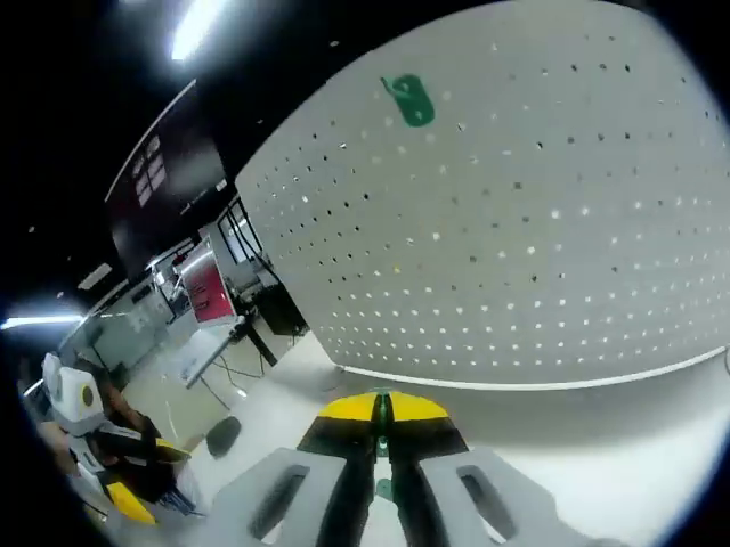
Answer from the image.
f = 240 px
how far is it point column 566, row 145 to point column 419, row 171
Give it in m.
0.118 meters
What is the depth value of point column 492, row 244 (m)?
0.178 meters
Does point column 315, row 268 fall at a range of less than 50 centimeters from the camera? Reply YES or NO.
YES
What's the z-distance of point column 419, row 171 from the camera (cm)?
17.6 centimeters
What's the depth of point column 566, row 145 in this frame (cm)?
10.7 centimeters
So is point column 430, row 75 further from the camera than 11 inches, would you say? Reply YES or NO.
NO
